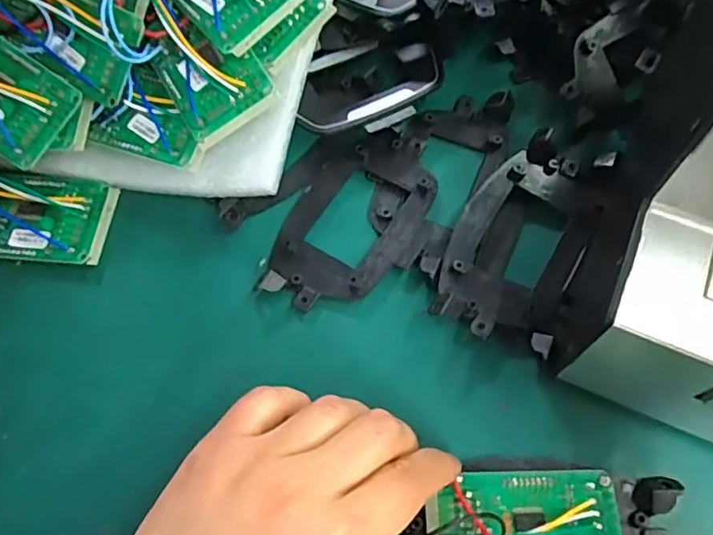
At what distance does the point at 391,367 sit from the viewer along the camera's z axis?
287 mm

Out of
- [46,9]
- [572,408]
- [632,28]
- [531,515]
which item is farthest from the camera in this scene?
[632,28]

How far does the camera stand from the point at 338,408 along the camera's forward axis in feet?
0.756

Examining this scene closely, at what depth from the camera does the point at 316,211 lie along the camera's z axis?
32.2 cm

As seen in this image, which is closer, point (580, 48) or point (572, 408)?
point (572, 408)

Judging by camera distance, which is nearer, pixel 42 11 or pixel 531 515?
pixel 531 515

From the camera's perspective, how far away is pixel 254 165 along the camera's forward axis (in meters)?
0.308

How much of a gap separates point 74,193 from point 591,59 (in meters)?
0.298

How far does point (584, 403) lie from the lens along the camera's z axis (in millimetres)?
274

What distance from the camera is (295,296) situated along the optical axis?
0.299 meters

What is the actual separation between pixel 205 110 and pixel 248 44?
0.040 meters

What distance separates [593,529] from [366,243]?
0.549 feet

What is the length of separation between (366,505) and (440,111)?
9.03 inches

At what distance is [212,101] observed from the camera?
0.313 meters

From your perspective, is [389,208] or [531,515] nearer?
[531,515]

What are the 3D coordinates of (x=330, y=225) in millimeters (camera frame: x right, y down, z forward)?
(-14, -22, 317)

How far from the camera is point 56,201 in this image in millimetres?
320

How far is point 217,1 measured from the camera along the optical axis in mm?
313

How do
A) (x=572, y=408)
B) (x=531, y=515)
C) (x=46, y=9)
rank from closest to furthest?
(x=531, y=515) < (x=572, y=408) < (x=46, y=9)

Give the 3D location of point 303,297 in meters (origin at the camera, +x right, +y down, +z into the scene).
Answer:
(-0.027, 0.015, 0.299)

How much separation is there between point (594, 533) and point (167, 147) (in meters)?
0.274

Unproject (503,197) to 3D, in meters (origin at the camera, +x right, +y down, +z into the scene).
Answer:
(0.078, -0.037, 0.312)

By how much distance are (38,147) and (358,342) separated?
193 mm
